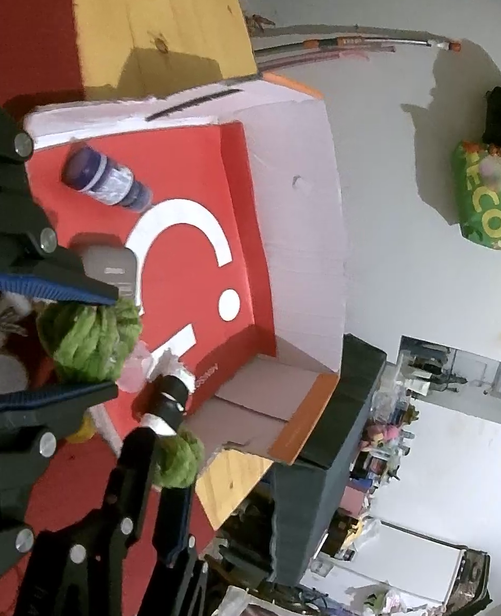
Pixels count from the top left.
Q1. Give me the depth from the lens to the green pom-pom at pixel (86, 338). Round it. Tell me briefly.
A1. Depth: 10 cm.

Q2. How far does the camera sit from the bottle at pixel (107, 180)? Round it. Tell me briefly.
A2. 17 cm, roughly.

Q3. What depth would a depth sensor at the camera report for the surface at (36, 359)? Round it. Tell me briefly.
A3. Around 17 cm.

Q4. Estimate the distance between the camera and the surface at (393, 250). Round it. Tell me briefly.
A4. Depth: 117 cm.

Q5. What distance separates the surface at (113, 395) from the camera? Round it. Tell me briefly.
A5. Roughly 10 cm from the viewpoint.

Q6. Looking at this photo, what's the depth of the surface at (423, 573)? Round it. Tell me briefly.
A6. 129 cm from the camera.

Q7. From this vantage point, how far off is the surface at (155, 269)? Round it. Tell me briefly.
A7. Around 25 cm.

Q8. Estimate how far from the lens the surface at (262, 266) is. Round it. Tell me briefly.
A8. Looks like 34 cm.

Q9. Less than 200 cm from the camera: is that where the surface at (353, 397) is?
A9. Yes.

